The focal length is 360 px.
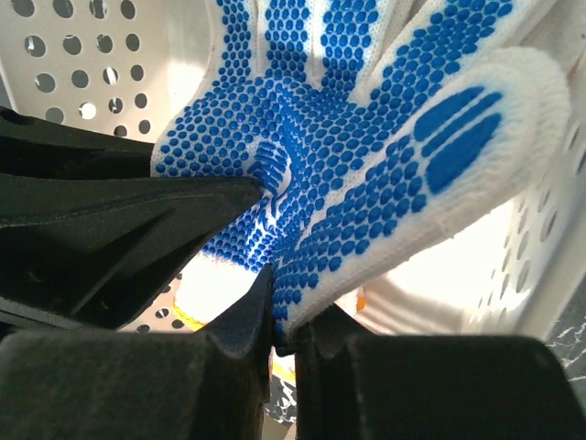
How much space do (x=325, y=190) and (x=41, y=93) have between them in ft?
0.469

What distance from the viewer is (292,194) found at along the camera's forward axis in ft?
0.416

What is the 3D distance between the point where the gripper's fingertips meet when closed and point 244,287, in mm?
20

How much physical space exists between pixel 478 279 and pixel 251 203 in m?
0.108

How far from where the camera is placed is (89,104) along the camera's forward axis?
0.180 meters

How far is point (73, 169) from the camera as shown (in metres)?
0.120

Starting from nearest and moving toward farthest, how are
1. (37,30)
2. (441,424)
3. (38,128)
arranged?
(441,424) → (38,128) → (37,30)

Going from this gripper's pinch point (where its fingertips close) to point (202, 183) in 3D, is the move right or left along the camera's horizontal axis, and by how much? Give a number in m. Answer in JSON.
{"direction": "left", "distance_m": 0.030}

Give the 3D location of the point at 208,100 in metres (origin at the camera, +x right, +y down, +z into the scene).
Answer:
(-0.034, -0.050, 0.144)

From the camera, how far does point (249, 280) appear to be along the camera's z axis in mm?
150

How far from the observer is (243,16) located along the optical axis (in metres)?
0.142

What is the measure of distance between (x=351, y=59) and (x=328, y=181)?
44 millimetres

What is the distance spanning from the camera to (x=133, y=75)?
0.634 ft

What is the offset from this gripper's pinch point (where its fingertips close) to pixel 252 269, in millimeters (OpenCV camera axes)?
(-15, -1, -1)

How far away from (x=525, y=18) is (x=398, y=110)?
0.124ft

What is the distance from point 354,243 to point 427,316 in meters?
0.125

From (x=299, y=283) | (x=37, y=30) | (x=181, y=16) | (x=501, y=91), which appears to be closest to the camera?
(x=501, y=91)

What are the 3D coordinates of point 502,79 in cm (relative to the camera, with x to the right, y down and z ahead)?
(3.7, -2.5, 6.2)

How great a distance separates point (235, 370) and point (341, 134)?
0.085 meters

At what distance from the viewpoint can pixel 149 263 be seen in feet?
0.466

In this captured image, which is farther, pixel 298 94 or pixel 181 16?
pixel 181 16

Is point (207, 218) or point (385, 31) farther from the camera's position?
point (207, 218)

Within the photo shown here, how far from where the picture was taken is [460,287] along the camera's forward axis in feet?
0.554

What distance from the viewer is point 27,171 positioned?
114 millimetres

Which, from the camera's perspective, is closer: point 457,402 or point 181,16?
point 457,402

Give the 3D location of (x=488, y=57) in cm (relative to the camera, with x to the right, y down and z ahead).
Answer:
(4.9, -4.2, 8.9)

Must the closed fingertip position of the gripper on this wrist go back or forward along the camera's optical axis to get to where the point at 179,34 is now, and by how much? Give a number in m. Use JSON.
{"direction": "forward", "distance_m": 0.045}
